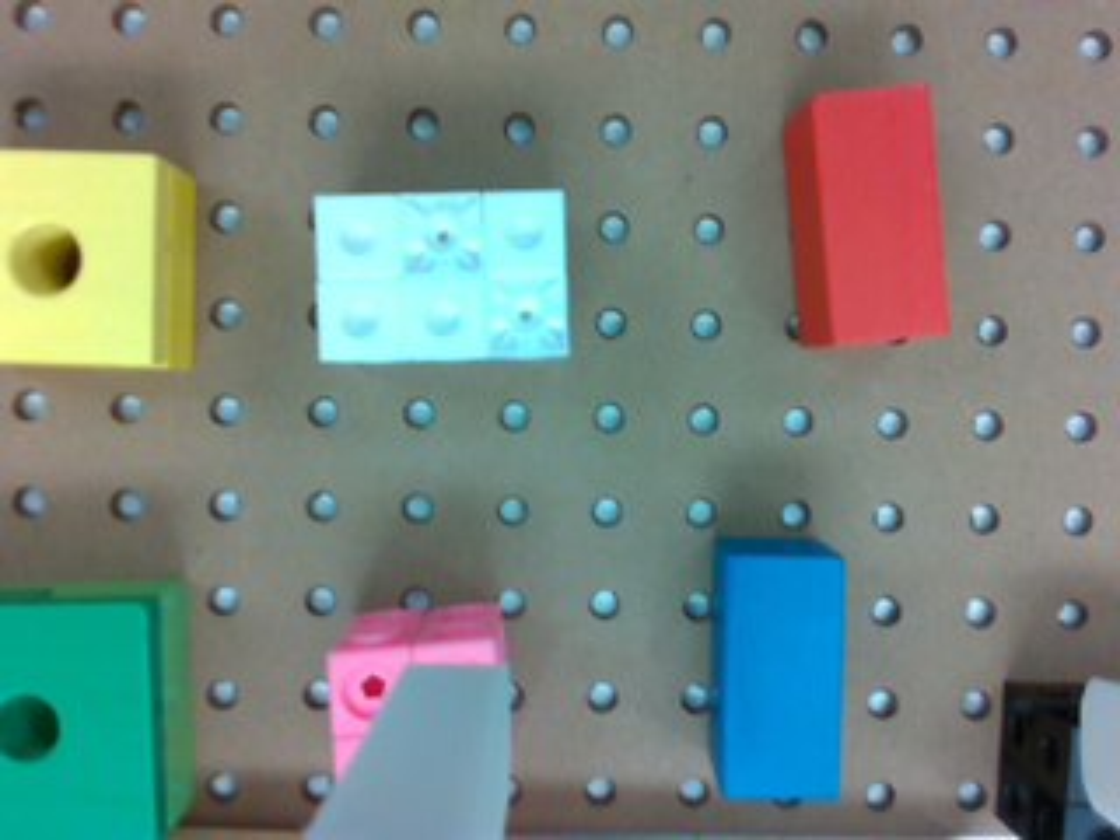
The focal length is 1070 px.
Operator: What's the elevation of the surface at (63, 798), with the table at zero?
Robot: Its height is 2.8 cm.
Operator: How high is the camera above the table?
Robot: It's 28.0 cm up.
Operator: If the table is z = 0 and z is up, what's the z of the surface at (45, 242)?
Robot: It's 2.0 cm up.
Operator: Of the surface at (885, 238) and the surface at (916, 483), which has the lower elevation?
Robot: It's the surface at (916, 483).
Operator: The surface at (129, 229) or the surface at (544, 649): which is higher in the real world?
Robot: It's the surface at (129, 229).
